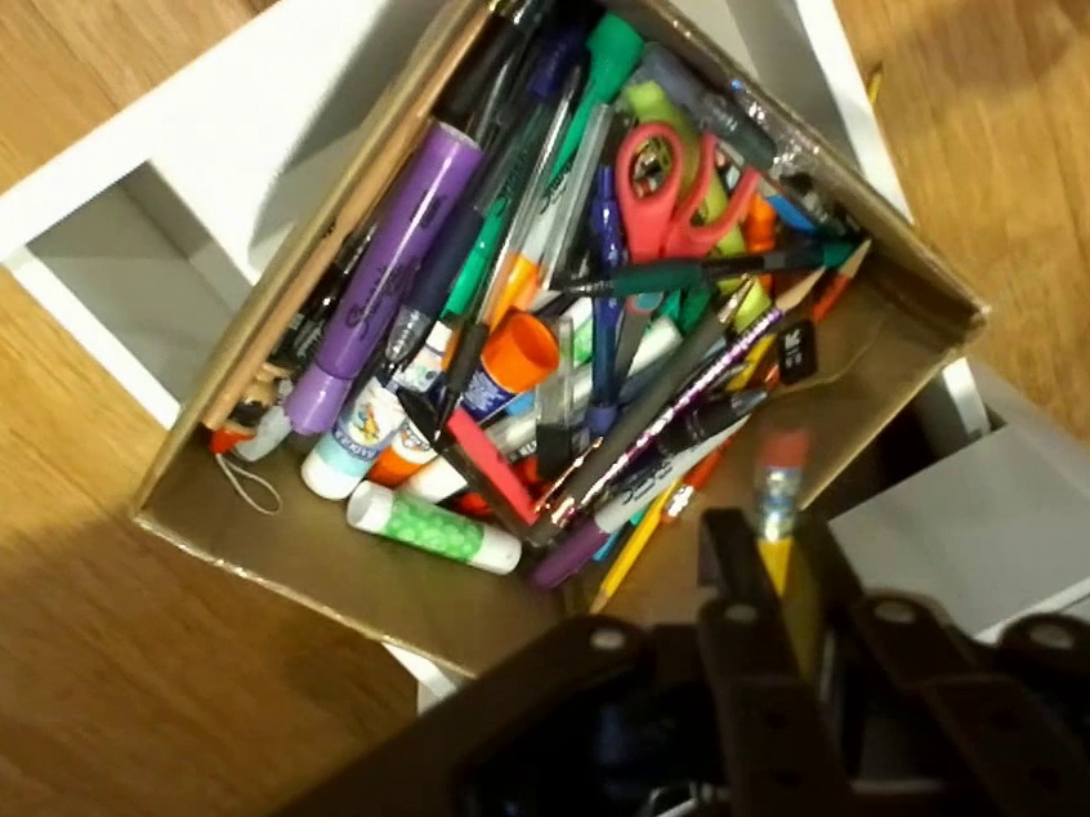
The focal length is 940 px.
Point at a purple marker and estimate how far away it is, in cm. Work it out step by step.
Pixel: (441, 169)
Edges: (296, 431), (461, 132)
Size in pixels = sqrt((461 - 296)^2 + (431 - 132)^2) = 342 px
Actual size ≈ 11.9 cm
Depth = focal length * actual size / size in pixels = 940 * 11.9 / 342 = 32.7 cm
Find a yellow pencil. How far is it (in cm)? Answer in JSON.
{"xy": [647, 526], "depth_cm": 41.3}
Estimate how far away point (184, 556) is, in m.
0.968
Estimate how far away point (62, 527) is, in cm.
93.0
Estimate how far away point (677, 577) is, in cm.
39.6
